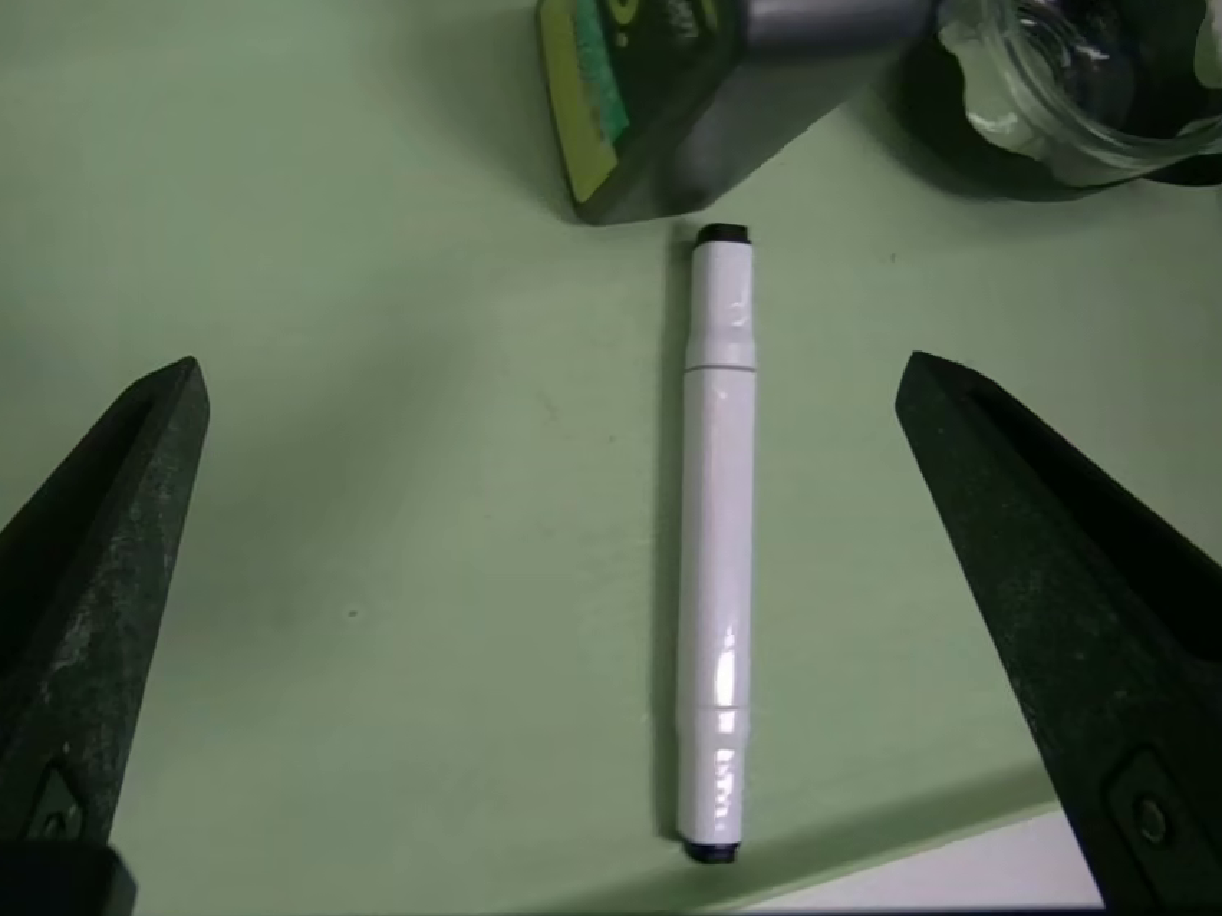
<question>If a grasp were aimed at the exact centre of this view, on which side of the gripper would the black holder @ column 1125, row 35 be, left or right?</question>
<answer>right</answer>
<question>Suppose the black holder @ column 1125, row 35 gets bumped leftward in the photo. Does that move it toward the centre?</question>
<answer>yes</answer>
